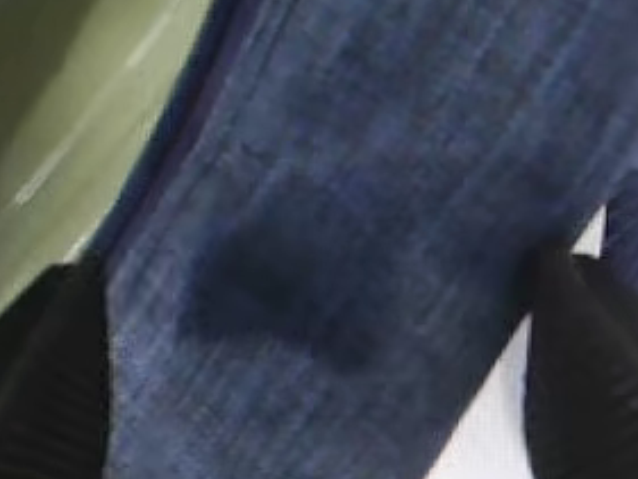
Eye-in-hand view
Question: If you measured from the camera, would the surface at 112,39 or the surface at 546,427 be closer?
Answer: surface at 546,427

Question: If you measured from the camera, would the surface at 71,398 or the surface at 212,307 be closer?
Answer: surface at 71,398

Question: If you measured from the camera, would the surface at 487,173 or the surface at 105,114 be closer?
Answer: surface at 487,173

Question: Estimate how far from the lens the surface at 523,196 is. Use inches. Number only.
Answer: 5.0

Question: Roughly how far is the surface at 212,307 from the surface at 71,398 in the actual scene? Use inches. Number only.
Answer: 1.0

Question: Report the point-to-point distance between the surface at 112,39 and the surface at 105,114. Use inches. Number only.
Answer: 0.6

